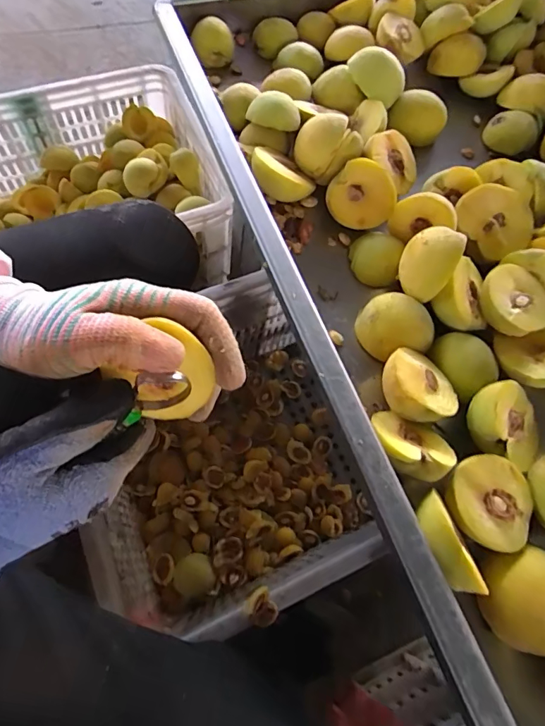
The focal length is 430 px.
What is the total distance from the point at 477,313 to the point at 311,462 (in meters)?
0.41

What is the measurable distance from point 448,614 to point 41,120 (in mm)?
874

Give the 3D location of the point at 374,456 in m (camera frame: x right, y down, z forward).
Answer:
(0.068, 0.064, 0.312)

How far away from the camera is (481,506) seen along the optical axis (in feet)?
1.07

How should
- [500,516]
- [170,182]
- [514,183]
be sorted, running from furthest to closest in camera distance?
[170,182] > [514,183] > [500,516]

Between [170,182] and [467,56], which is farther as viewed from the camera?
[170,182]

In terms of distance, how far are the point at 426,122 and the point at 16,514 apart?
1.804 feet

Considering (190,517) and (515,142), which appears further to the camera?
(190,517)

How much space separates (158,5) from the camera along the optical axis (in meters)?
0.49

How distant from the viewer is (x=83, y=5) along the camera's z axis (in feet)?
3.95

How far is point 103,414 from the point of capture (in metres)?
0.21

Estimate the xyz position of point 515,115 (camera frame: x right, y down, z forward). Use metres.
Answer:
(0.283, -0.291, 0.518)

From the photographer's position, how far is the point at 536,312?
0.39 meters

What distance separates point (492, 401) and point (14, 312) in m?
0.33

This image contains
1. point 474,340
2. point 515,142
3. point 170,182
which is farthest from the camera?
point 170,182

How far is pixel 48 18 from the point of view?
1.16 metres

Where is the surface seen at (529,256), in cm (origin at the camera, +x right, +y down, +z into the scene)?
(23.0, -9.7, 40.8)

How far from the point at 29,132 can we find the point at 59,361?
72.3cm

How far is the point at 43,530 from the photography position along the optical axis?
8.53 inches

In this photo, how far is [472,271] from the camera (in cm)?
41.1

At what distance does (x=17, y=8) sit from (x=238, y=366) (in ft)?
5.27

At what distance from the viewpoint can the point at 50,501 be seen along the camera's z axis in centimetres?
20.8
